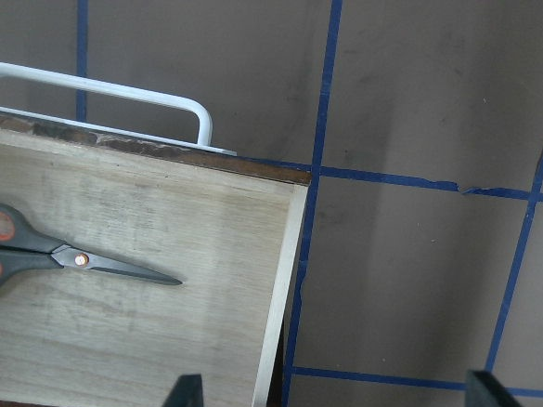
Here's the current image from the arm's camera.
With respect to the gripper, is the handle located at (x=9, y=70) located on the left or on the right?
left
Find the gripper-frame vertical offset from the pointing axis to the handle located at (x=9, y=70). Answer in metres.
up 0.152 meters
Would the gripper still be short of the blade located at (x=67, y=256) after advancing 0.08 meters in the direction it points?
yes
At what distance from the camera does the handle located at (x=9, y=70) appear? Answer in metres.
0.296 meters
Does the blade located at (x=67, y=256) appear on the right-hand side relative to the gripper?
no
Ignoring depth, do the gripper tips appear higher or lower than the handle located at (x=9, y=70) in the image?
lower
